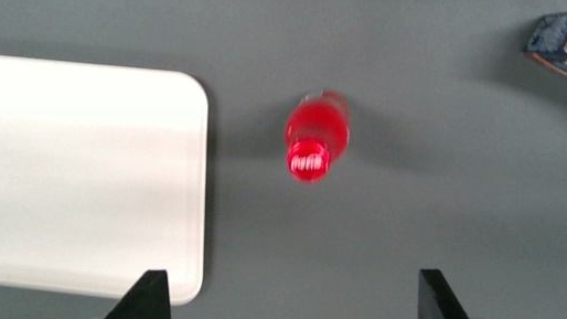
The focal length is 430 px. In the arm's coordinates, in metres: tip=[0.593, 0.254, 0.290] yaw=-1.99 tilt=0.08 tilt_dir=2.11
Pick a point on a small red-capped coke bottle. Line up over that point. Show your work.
Small red-capped coke bottle: pixel (313, 135)
Going straight down, the gripper lands at: (310, 178)
Gap right in the image: about 0.002 m
Gap up in the image: about 0.025 m
Image right, in the arm's axes = (cos(yaw), sin(yaw)) = (cos(-1.99), sin(-1.99)) = (-0.407, -0.913)
Image up, in the arm's axes = (-sin(yaw), cos(yaw)) = (0.913, -0.407)
Move = gap right * image right + gap up * image up = 0.002 * (-0.407, -0.913) + 0.025 * (0.913, -0.407) = (0.022, -0.012) m
Target = tip + move = (0.593, 0.254) + (0.022, -0.012) = (0.615, 0.242) m
Distance to move = sqrt(0.022^2 + (-0.012)^2) = 0.025 m
Lined up already (within 0.02 m)? 0.025 >= 0.02, so no
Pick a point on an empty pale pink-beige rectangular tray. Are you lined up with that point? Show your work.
Empty pale pink-beige rectangular tray: pixel (70, 177)
Going straight down, the gripper lands at: (310, 178)
Gap right in the image: about -0.286 m
Gap up in the image: about -0.054 m
Image right, in the arm's axes = (cos(yaw), sin(yaw)) = (cos(-1.99), sin(-1.99)) = (-0.407, -0.913)
Image up, in the arm's axes = (-sin(yaw), cos(yaw)) = (0.913, -0.407)
Move = gap right * image right + gap up * image up = -0.286 * (-0.407, -0.913) + (-0.054) * (0.913, -0.407) = (0.067, 0.283) m
Target = tip + move = (0.593, 0.254) + (0.067, 0.283) = (0.660, 0.537) m
Distance to move = sqrt(0.067^2 + 0.283^2) = 0.291 m
Lined up (within 0.02 m)? 0.291 >= 0.02, so no
